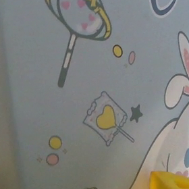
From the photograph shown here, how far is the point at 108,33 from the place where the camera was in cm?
7.2

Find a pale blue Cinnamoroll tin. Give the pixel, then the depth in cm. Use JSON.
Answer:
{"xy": [74, 79], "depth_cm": 6.7}

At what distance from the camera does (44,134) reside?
2.58 inches

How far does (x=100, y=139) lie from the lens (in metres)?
0.07

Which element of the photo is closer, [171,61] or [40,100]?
[40,100]

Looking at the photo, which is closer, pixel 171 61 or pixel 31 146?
pixel 31 146

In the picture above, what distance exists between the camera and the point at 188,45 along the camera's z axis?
94 mm

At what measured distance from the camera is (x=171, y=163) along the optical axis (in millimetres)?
98

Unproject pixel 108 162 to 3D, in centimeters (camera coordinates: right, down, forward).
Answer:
(0.4, 2.0, 7.8)

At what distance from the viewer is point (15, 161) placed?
6.4 centimetres

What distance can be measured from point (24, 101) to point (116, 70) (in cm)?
2.7

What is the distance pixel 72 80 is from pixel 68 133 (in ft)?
0.04

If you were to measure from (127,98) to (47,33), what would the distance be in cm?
3.1

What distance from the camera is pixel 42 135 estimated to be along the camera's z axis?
65mm

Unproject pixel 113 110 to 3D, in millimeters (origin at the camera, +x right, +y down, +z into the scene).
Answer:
(5, 4, 76)

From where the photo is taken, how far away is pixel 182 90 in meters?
0.10
